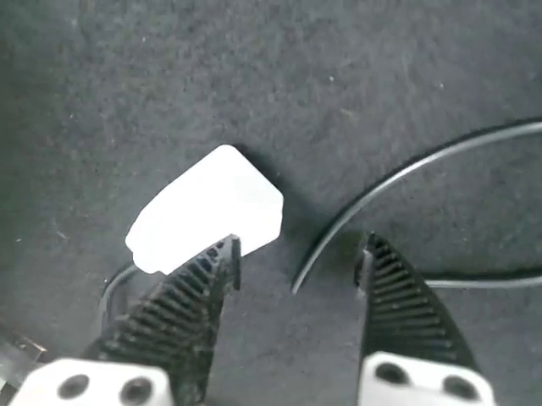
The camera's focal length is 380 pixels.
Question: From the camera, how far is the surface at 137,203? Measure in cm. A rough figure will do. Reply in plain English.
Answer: Along the camera's viewing axis, the surface at 137,203 is 14 centimetres out.

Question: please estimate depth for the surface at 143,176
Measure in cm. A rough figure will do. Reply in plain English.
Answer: From the lens, the surface at 143,176 is about 14 centimetres away.

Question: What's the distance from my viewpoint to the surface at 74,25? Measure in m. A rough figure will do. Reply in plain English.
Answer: The camera is separated from the surface at 74,25 by 0.11 metres.

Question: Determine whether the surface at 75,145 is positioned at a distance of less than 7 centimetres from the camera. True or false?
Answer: false

